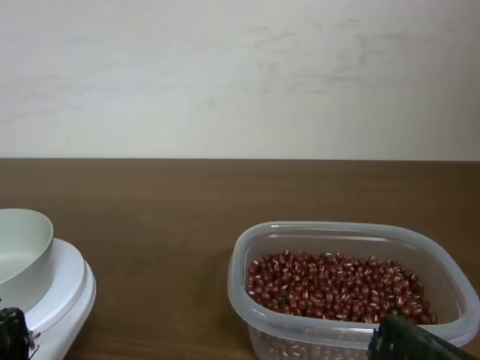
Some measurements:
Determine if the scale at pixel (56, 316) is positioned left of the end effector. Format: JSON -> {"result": true}
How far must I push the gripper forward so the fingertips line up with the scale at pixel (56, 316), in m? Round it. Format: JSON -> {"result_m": 0.15}
